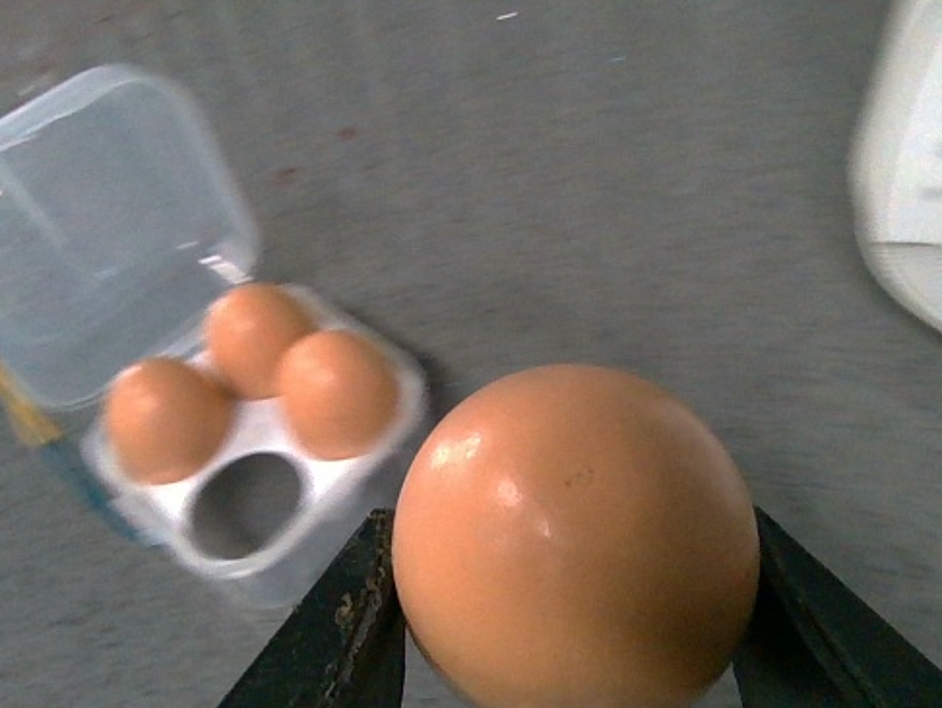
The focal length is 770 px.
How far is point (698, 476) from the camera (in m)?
0.08
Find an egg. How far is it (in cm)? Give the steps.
Location: (574, 534)
Endpoints: (443, 420), (708, 685)
Span in the image = √((708 - 443)² + (685 - 420)²) = 375 px
Actual span ≈ 3.9 cm
Distance = focal length · actual span / span in the image = 770 · 3.9 / 375 = 8.0 cm
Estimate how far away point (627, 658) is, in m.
0.07
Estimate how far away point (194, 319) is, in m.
0.31
